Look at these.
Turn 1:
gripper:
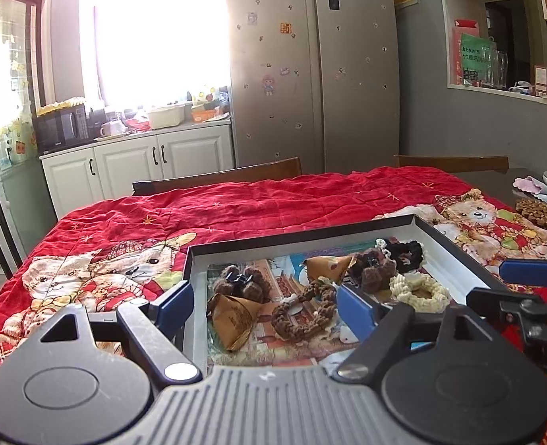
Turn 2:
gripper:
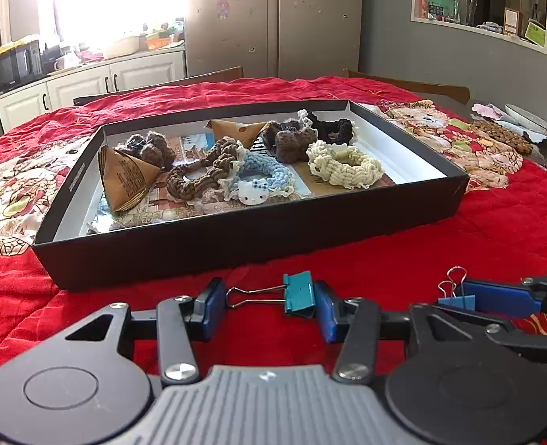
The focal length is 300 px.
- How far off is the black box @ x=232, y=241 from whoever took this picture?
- 169 millimetres
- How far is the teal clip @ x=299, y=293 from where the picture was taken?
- 155 millimetres
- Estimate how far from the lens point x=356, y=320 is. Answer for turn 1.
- 121 millimetres
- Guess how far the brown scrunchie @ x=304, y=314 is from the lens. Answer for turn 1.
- 280 millimetres
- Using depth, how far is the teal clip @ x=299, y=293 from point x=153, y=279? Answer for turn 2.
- 89 millimetres
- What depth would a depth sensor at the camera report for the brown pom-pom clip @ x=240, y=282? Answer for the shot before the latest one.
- 297 millimetres
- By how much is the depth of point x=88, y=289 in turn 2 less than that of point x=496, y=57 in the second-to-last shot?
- 699 millimetres
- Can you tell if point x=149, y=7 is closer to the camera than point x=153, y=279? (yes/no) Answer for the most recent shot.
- no
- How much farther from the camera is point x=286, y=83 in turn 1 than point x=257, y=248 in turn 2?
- 1147 millimetres
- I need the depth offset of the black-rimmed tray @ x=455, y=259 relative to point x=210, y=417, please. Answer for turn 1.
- 270 millimetres
